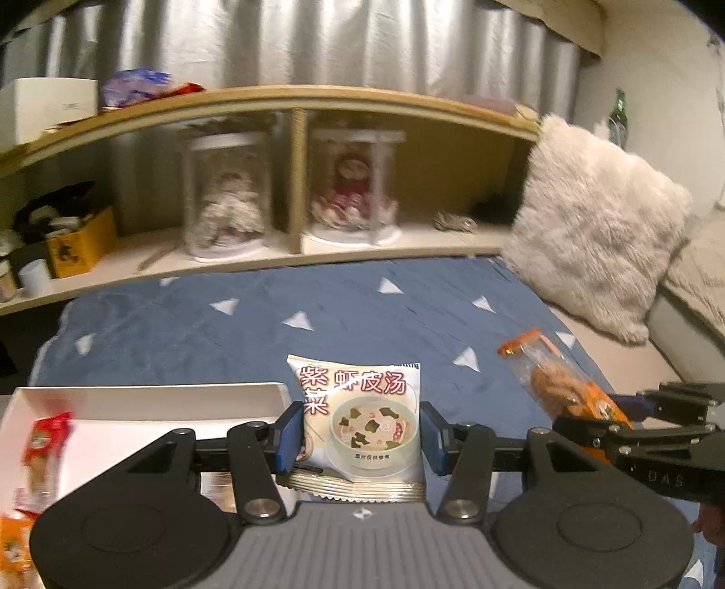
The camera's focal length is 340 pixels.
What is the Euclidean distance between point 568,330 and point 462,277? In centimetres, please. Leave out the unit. 20.4
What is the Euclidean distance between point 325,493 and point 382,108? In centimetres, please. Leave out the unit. 51.5
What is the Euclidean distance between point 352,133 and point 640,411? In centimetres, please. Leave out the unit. 52.9
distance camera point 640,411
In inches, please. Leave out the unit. 7.2
